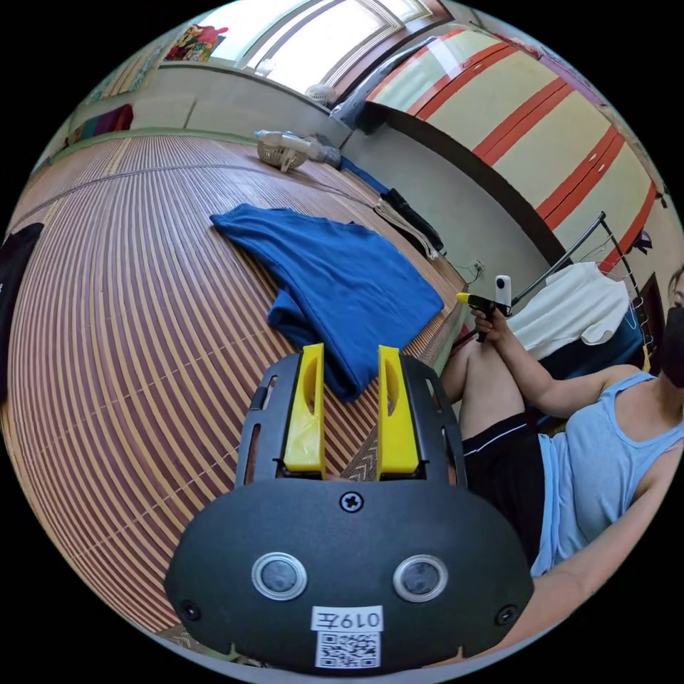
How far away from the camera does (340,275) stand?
51.8 cm

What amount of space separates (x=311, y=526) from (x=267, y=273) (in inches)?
15.68

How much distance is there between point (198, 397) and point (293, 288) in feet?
0.74

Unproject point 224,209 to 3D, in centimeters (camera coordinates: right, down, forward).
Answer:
(-30.6, -35.0, 37.7)

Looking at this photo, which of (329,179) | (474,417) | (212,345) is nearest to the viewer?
(212,345)

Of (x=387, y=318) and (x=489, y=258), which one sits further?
(x=489, y=258)

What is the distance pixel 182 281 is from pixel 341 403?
1.071 feet

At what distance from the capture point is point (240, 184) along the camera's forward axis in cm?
49.2

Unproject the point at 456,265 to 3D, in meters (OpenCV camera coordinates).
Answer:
(1.396, -1.040, 2.155)

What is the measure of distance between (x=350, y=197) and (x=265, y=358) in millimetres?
1497

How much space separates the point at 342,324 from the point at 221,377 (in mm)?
260

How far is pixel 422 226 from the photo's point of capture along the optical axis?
1.29m

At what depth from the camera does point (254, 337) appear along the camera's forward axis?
0.28 meters

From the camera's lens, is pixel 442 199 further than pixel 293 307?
Yes

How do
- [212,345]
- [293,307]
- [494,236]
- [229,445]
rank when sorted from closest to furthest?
[229,445] < [212,345] < [293,307] < [494,236]

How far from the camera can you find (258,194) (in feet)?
1.68

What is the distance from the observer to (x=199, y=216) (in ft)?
1.07

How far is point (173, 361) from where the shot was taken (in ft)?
0.63

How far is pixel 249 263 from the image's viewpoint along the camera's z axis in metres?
0.34

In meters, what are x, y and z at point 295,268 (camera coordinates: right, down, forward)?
(-0.111, -0.178, 0.417)

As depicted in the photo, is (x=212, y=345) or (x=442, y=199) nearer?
(x=212, y=345)

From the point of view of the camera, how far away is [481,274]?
2034mm

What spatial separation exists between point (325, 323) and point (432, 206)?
260.9 centimetres
